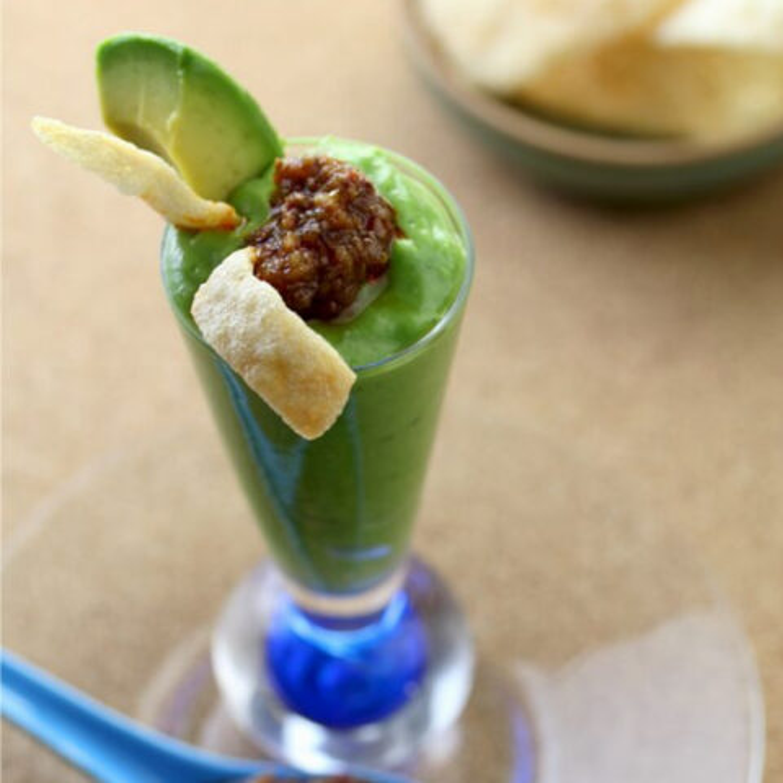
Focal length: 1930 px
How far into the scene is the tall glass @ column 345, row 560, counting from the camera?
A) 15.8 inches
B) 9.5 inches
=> A
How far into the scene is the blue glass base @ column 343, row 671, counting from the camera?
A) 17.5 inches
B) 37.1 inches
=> A
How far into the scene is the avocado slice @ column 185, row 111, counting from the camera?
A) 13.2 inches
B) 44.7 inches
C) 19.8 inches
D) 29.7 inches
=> A
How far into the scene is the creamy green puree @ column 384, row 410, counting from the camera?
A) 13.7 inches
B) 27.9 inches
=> A
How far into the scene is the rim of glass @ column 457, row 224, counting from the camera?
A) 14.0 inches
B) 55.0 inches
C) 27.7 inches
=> A
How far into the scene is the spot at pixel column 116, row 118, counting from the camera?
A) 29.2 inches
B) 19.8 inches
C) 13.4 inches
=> C
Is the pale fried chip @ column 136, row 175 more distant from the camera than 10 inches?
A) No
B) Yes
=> B
